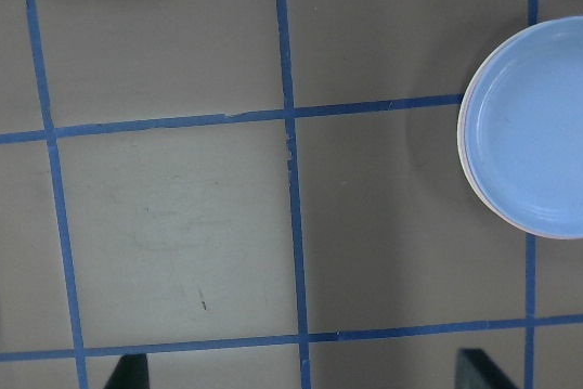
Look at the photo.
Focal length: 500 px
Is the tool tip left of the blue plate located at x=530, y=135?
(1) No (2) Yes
(2)

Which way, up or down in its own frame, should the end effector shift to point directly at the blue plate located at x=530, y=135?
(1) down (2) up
(2)

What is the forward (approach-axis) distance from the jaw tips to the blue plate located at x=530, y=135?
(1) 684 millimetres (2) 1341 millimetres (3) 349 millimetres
(3)

